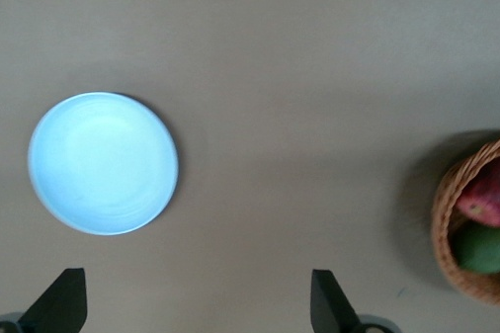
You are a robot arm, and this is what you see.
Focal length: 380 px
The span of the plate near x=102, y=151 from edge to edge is 203 mm.
